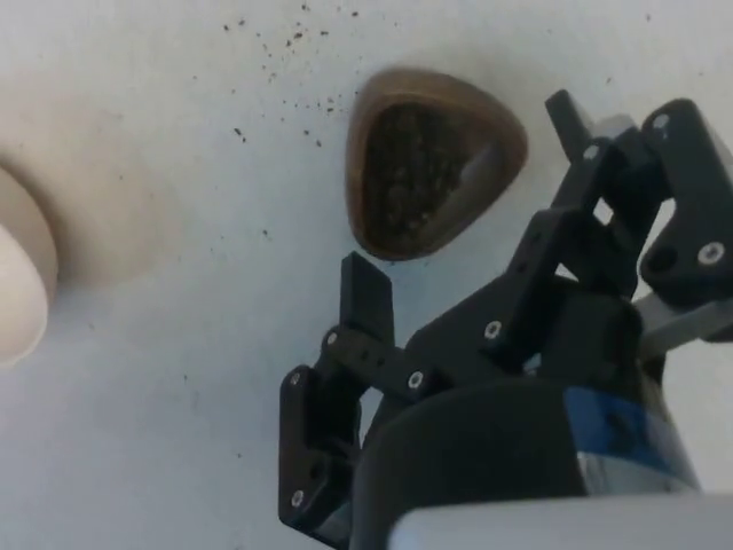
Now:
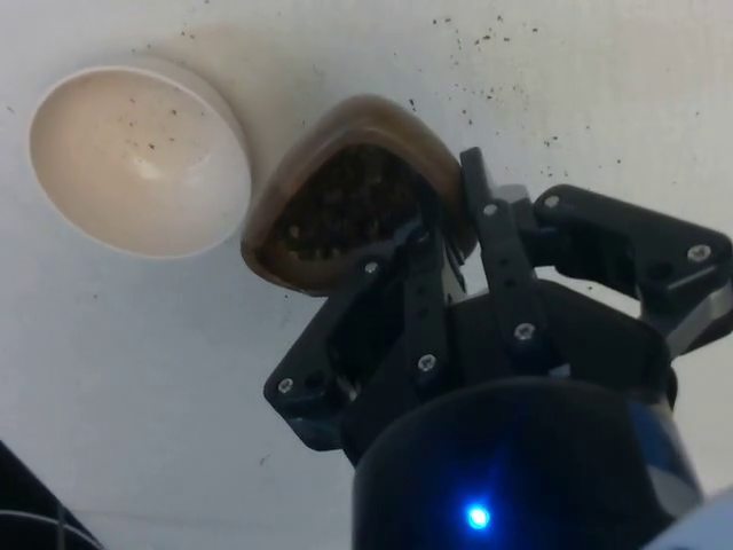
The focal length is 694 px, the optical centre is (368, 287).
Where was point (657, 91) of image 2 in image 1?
[544, 61]
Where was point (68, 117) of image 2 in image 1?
out of view
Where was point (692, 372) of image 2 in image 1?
[708, 400]
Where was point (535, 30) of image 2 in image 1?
[355, 13]
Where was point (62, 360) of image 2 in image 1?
out of view
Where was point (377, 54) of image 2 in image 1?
[173, 82]
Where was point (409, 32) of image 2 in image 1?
[200, 47]
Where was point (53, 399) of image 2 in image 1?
out of view
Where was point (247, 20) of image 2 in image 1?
[8, 71]
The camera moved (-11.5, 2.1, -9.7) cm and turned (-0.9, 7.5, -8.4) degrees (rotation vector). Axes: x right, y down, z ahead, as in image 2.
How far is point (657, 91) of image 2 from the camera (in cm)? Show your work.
In image 1: (544, 61)
Lens distortion: small
Corrected for the turn = (544, 61) rotated by (0.9, -7.5, 8.4) degrees = (482, 76)
Parallax in x = 482 - 657 = -175 px
Pixels from centre = 482 - 368 = 114 px
Depth = (focal length * move right - pixels from centre * move ahead) / parallax = (694 * (-11.5) - 114 * (-9.7)) / (-175) = (-7981 - (-1105.8)) / (-175) = -6875.2 / (-175) = 39.3 cm
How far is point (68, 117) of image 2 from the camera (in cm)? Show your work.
In image 1: out of view, so can't triangulate
Depth by eye: about 39.1 cm
